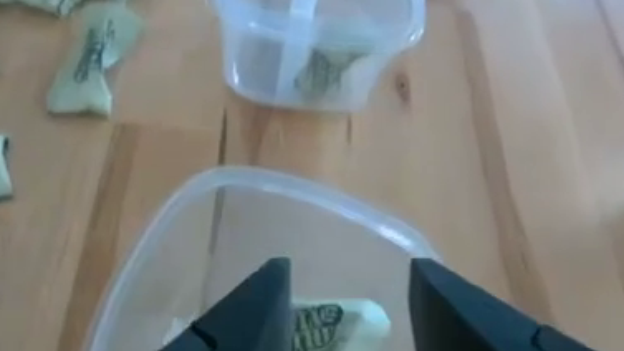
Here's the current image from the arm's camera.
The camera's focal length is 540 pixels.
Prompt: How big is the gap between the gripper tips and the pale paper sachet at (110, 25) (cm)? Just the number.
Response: 18.4

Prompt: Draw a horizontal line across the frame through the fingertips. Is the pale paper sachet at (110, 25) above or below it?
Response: above

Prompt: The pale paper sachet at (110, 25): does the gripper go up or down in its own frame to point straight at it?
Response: up

